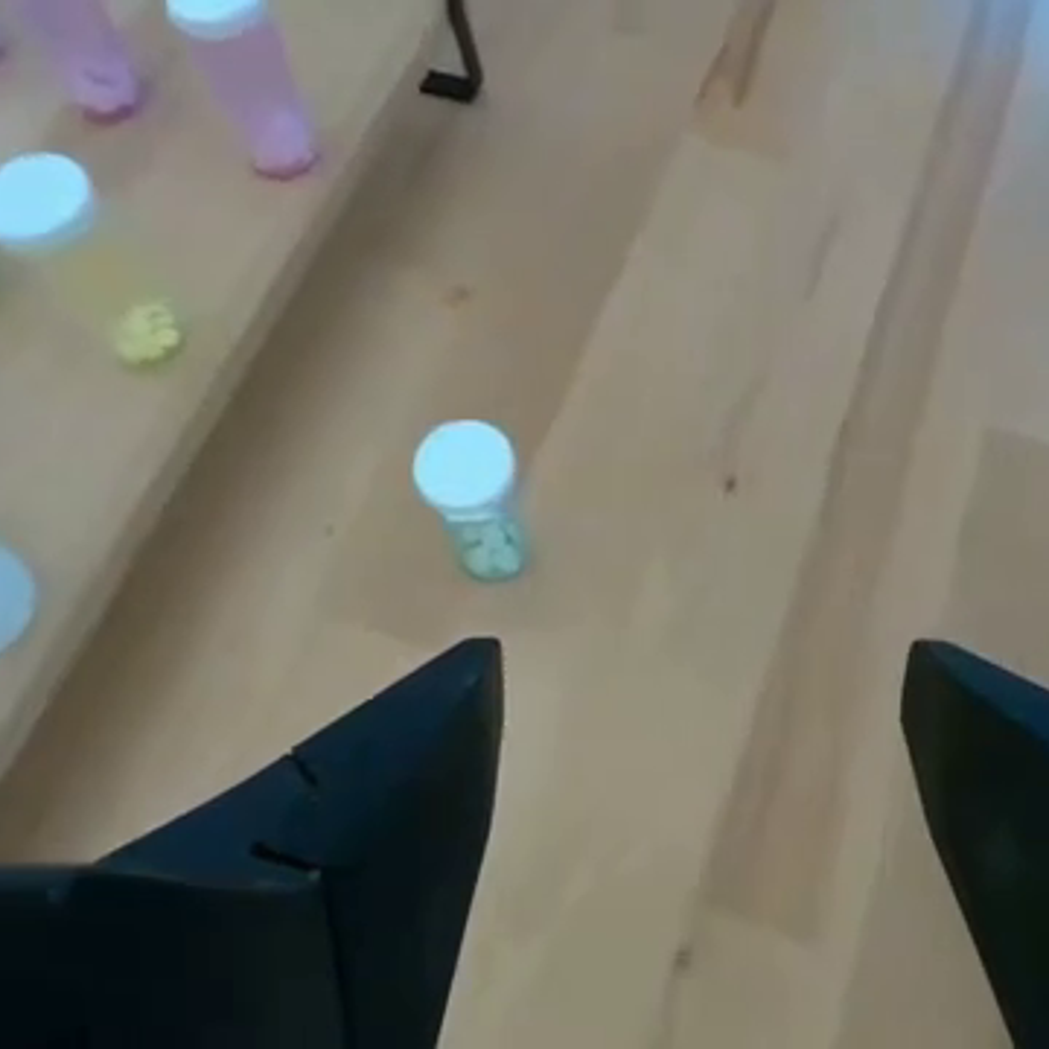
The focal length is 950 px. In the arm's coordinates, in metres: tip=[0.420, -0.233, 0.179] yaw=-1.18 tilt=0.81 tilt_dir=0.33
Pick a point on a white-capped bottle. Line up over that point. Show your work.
White-capped bottle: at (461, 464)
Spot straight below the gripper: (617, 876)
Gap right in the image ≈ -0.045 m
Gap up in the image ≈ 0.096 m
Image right, in the arm's axes = (cos(yaw), sin(yaw)) = (cos(-1.18), sin(-1.18)) = (0.381, -0.925)
Image up, in the arm's axes = (-sin(yaw), cos(yaw)) = (0.925, 0.381)
Move = gap right * image right + gap up * image up = -0.045 * (0.381, -0.925) + 0.096 * (0.925, 0.381) = (0.072, 0.078) m
Goal = tip + move = (0.420, -0.233) + (0.072, 0.078) = (0.492, -0.155) m
Length of the move = sqrt(0.072^2 + 0.078^2) = 0.106 m
Lined up before the move (within 0.02 m)? 0.106 >= 0.02, so no
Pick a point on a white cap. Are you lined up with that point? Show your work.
White cap: at (39, 190)
Spot straight below the gripper: (617, 876)
Gap right in the image ≈ -0.148 m
Gap up in the image ≈ 0.147 m
Image right, in the arm's axes = (cos(yaw), sin(yaw)) = (cos(-1.18), sin(-1.18)) = (0.381, -0.925)
Image up, in the arm's axes = (-sin(yaw), cos(yaw)) = (0.925, 0.381)
Move = gap right * image right + gap up * image up = -0.148 * (0.381, -0.925) + 0.147 * (0.925, 0.381) = (0.080, 0.193) m
Goal = tip + move = (0.420, -0.233) + (0.080, 0.193) = (0.500, -0.040) m
Length of the move = sqrt(0.080^2 + 0.193^2) = 0.209 m
Lined up (within 0.02 m)? 0.209 >= 0.02, so no
